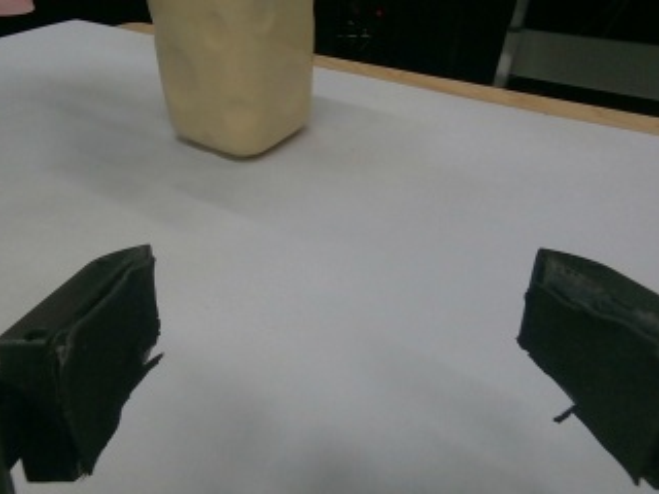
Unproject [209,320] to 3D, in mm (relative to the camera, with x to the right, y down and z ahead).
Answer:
(-52, 31, 188)

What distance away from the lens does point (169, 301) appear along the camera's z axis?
19.6 cm

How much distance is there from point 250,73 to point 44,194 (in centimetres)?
14.4

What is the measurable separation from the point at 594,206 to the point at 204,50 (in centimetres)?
24.0

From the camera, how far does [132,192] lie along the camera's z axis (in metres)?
0.26

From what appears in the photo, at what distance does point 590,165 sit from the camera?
0.30 metres

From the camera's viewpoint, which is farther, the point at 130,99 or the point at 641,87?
the point at 641,87

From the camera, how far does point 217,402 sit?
159 mm

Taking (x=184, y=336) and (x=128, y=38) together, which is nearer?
(x=184, y=336)

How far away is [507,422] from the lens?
0.16 metres

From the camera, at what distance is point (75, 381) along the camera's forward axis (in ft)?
0.20

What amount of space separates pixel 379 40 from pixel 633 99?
2.885 feet

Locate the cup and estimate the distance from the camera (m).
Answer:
[233, 71], 0.252 m

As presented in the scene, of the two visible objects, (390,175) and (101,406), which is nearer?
(101,406)

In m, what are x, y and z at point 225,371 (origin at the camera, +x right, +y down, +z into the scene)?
(-0.040, 0.048, 0.170)

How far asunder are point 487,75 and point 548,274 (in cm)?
172.0

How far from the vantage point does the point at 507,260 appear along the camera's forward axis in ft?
0.75

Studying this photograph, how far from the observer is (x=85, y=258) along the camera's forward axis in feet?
0.71
